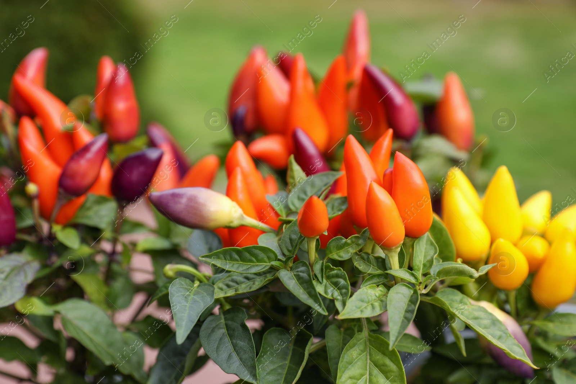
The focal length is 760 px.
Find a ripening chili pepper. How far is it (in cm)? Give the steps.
Position in the image: (201, 209)
Opposite edges: (148, 197), (272, 229)
Apparent size = √((272 - 148)² + (229 - 197)²) = 128 px
Physical size ≈ 4.3 cm
Distance from the camera = focal length × physical size / apparent size = 760 × 4.3 / 128 = 25.5 cm
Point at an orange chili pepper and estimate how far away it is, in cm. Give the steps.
Position in the image: (305, 107)
Opposite edges: (296, 54), (320, 151)
Apparent size = √((320 - 296)² + (151 - 54)²) = 100 px
Physical size ≈ 4.0 cm
Distance from the camera = focal length × physical size / apparent size = 760 × 4.0 / 100 = 30.4 cm
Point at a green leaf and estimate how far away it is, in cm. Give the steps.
Position in the image: (480, 322)
Opposite edges: (439, 291), (535, 367)
Apparent size = √((535 - 439)² + (367 - 291)²) = 122 px
Physical size ≈ 3.8 cm
Distance from the camera = focal length × physical size / apparent size = 760 × 3.8 / 122 = 23.7 cm
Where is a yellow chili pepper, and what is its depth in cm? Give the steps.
Position in the image: (502, 207)
Opposite edges: (499, 167), (505, 239)
Apparent size = √((505 - 499)² + (239 - 167)²) = 72 px
Physical size ≈ 2.5 cm
Distance from the camera = focal length × physical size / apparent size = 760 × 2.5 / 72 = 26.4 cm
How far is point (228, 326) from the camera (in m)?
0.248
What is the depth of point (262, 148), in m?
0.310
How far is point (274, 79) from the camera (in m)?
0.329
